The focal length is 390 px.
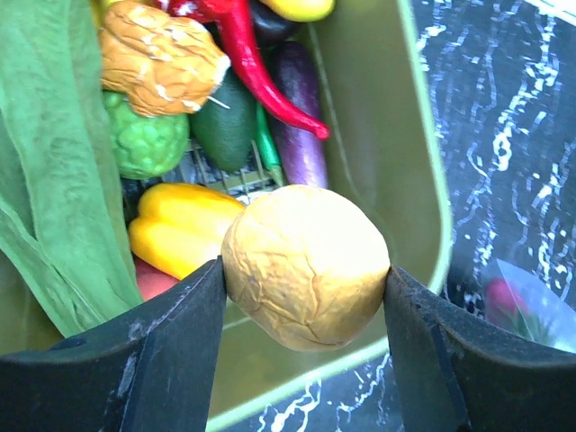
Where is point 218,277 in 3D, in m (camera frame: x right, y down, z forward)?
(-0.023, 0.021, 0.131)

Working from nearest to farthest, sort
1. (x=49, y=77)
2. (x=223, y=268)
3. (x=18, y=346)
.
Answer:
(x=223, y=268) < (x=49, y=77) < (x=18, y=346)

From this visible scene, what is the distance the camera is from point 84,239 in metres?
0.210

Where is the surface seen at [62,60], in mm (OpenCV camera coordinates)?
(-112, -77, 200)

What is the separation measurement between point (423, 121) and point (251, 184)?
0.547ft

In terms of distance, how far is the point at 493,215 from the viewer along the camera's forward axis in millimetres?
452

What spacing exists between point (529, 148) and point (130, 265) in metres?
0.464

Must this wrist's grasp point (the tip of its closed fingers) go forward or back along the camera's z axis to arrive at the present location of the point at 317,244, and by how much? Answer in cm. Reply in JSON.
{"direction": "back", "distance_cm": 2.9}

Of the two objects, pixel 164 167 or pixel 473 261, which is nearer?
pixel 164 167

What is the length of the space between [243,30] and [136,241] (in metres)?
0.158

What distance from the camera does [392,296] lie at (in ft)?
0.404

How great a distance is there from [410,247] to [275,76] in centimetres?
16.6

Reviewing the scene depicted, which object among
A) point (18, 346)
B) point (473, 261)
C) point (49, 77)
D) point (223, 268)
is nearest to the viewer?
point (223, 268)

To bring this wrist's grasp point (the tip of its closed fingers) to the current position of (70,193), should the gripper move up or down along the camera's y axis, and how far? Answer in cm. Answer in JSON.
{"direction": "up", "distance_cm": 3.2}

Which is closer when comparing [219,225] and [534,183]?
[219,225]

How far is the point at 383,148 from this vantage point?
0.268 m

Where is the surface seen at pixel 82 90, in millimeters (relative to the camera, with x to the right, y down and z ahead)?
(-109, -67, 213)

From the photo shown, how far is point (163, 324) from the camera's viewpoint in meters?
0.087

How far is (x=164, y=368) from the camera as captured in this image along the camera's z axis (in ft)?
0.279

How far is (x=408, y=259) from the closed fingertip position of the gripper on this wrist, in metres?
0.132

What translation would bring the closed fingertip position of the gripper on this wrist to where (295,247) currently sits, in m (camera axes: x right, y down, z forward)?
(-0.004, -0.010, -0.029)

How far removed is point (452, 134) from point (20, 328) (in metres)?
0.423

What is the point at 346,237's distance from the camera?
0.124 meters

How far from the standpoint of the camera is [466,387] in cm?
6.4

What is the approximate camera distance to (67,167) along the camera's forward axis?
20.5 centimetres

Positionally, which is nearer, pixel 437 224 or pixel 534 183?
pixel 437 224

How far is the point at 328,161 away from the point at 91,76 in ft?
0.619
